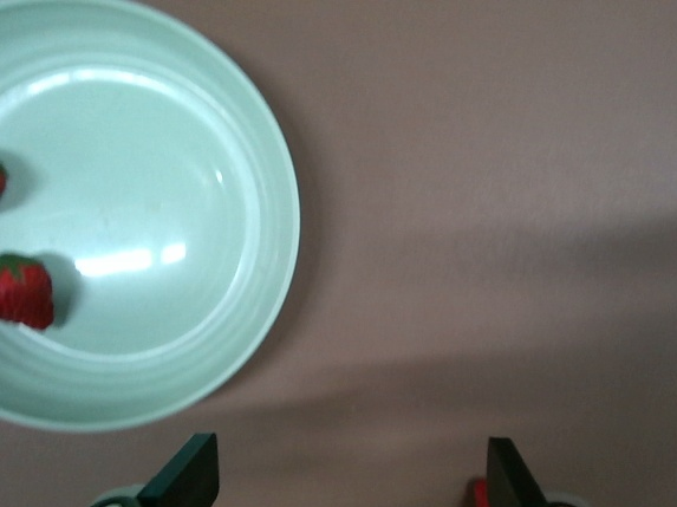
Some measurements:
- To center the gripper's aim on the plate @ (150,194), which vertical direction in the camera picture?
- up
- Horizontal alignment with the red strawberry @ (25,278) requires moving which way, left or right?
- left
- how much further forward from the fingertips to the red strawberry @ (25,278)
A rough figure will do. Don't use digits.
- five centimetres
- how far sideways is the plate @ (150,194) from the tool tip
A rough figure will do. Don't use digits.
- eleven centimetres left
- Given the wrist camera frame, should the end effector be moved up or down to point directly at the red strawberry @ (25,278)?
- up
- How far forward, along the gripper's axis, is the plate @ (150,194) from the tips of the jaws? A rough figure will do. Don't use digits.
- eight centimetres
